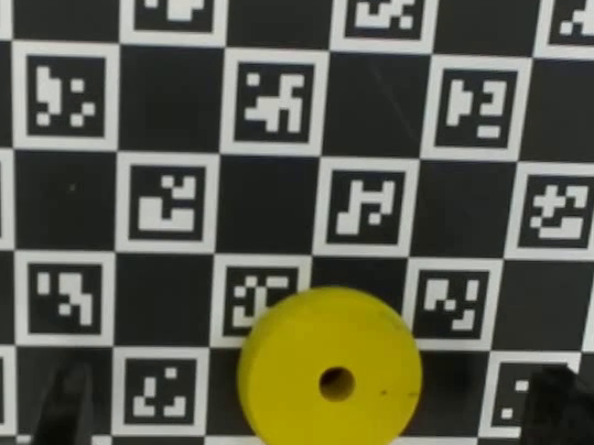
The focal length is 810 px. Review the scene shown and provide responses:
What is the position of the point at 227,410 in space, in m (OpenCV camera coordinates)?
(-0.015, 0.039, 0.168)

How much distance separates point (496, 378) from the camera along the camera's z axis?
0.587ft

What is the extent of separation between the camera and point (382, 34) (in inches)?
6.22

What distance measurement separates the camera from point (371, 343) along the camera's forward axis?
161 mm

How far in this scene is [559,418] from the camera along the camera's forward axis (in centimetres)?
15.4

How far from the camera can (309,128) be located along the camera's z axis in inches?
6.24

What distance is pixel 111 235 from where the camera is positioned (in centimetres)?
15.4

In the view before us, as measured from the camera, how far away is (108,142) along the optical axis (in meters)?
0.15

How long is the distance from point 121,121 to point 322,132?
0.04 m

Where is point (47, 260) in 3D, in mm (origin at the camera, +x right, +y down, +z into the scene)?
(-49, 7, 153)

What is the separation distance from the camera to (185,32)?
15.0cm

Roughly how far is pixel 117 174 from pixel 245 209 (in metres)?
0.03

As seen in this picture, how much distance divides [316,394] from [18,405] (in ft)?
0.20

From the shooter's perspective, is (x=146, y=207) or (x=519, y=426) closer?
(x=146, y=207)

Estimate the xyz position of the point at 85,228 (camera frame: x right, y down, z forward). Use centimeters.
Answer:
(-4.1, 0.1, 15.3)

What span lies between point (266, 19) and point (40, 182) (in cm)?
5.2

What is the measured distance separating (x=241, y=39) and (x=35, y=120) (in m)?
0.04

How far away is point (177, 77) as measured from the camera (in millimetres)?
151

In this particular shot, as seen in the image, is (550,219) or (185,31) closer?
(185,31)

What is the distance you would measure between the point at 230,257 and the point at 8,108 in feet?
0.17

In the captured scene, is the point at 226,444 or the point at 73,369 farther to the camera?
the point at 226,444
